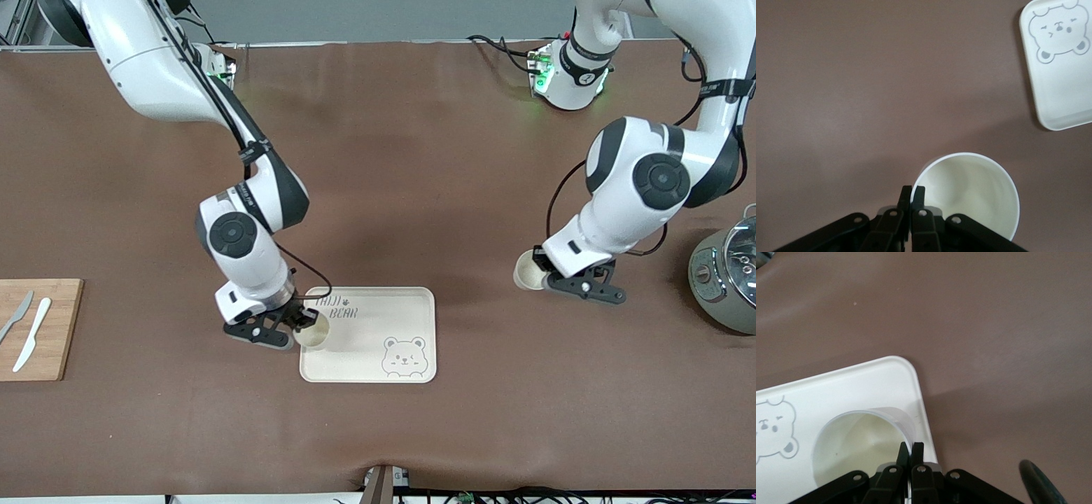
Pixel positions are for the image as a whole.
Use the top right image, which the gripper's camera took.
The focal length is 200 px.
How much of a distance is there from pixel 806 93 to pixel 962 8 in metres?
0.301

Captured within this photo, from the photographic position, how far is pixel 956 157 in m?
0.216

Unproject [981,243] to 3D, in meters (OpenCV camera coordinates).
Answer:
(0.026, 0.052, 0.092)

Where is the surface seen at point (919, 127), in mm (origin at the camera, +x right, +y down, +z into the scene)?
(-12, -1, 355)

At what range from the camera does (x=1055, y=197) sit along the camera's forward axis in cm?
37.2

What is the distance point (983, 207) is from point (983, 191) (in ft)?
0.049

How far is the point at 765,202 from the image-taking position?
36.3 cm

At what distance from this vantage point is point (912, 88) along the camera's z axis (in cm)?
34.9

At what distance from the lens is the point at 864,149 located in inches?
14.06

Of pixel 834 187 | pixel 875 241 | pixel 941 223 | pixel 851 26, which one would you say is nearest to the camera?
pixel 875 241

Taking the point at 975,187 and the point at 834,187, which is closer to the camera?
the point at 975,187

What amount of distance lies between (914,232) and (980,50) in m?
0.324

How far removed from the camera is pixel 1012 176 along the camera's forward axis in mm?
367

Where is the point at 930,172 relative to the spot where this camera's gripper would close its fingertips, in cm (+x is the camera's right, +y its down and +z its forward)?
(1.6, -1.4, 5.7)

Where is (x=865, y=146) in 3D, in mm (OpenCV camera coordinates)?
(-106, 31, 357)

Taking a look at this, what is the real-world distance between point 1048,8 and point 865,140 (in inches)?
15.05

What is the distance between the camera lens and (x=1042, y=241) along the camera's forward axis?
38.0 cm

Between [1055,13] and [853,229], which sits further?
[1055,13]

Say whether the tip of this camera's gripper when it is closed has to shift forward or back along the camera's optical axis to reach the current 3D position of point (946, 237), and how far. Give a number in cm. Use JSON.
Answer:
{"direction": "back", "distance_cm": 5.7}

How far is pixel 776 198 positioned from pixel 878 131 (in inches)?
8.77

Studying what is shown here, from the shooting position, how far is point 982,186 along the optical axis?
20.0 cm

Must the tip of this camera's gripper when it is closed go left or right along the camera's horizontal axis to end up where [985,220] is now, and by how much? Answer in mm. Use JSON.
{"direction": "right", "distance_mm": 65}

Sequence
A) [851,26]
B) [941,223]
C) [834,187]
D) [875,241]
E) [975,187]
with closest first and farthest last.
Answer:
[875,241] < [941,223] < [975,187] < [851,26] < [834,187]

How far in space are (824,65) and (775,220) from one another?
294mm

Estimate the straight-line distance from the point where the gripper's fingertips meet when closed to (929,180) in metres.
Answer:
0.059

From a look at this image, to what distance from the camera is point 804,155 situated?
356 mm

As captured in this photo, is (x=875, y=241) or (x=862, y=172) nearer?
(x=875, y=241)
